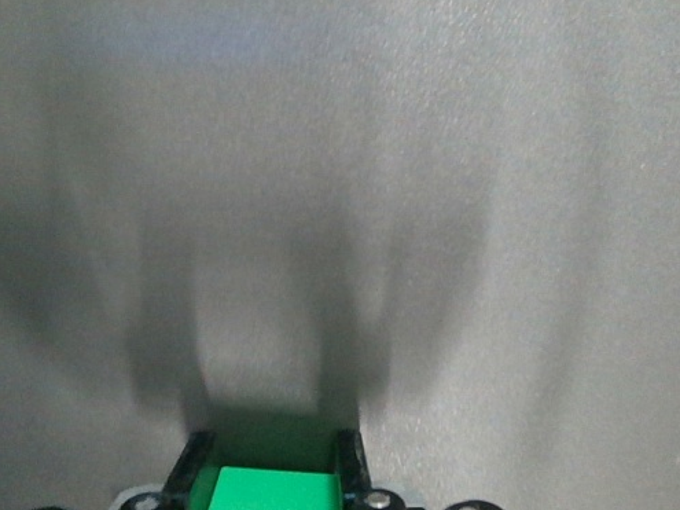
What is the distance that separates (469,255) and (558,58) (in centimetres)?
5.2

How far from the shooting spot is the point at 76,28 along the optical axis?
13.1cm

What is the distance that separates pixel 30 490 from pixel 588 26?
0.20m

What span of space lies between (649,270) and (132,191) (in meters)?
0.14

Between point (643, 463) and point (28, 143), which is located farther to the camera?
point (643, 463)

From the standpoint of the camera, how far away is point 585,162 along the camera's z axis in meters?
0.14

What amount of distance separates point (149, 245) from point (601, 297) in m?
0.12

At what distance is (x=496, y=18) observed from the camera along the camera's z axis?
0.437 feet

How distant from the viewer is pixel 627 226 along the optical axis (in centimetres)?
14.4

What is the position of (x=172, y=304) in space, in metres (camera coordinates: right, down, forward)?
(-0.047, 0.014, 0.146)

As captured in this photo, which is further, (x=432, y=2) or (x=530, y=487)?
(x=530, y=487)

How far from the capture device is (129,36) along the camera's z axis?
0.13m

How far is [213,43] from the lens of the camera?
0.13 meters

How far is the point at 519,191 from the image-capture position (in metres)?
0.14

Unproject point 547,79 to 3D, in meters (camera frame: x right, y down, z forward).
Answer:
(0.051, -0.043, 0.136)

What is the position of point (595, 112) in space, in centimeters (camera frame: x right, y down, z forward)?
(6.4, -3.5, 13.8)

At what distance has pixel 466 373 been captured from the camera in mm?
152

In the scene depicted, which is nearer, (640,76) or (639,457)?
(640,76)

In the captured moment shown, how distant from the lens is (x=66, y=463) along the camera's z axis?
0.15 metres

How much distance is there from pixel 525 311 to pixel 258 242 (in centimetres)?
7.5

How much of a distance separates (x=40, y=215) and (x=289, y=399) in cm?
8.6
